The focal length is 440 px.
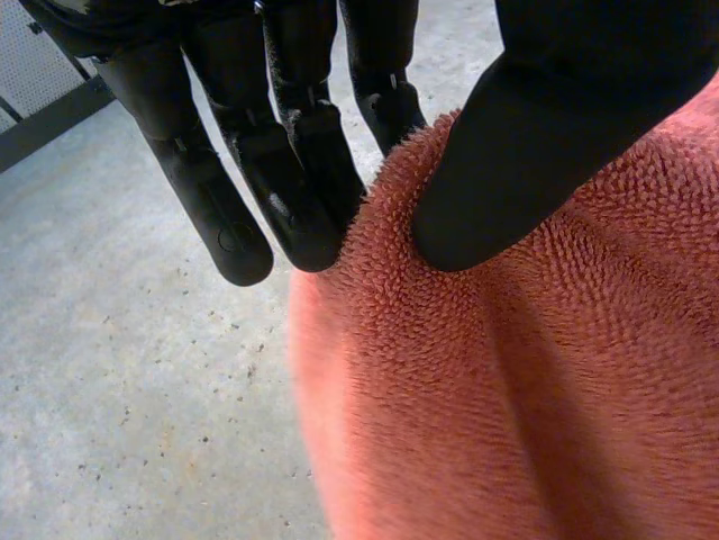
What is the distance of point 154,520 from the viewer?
0.544m

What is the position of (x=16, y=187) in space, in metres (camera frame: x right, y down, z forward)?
(-0.874, -0.220, 1.110)

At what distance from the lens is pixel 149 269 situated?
2.655 feet

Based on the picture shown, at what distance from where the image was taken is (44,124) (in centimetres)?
118.8

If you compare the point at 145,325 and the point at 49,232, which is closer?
the point at 145,325

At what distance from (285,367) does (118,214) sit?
579 mm

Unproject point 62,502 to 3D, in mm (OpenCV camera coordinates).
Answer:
(-399, 306, 586)

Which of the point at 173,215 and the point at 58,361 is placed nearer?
the point at 58,361

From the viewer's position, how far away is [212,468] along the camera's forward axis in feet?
1.852

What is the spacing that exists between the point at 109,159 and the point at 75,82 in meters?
0.303

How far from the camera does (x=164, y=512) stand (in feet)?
1.792

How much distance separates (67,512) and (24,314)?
423 mm

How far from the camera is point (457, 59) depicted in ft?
3.161

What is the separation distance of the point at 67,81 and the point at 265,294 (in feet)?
3.159

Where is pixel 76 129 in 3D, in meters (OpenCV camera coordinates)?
(-0.787, -0.399, 1.213)

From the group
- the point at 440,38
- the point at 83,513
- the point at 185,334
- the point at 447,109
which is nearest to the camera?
the point at 83,513

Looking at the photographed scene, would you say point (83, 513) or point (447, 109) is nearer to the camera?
point (83, 513)

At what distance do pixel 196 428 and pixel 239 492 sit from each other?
0.115m

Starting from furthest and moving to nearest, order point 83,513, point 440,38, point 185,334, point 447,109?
point 440,38 > point 447,109 > point 185,334 > point 83,513

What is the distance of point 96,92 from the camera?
1234mm

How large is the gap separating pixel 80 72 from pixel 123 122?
18.4 centimetres

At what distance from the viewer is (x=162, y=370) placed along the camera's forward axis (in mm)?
672

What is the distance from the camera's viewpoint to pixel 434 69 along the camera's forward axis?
0.963 m
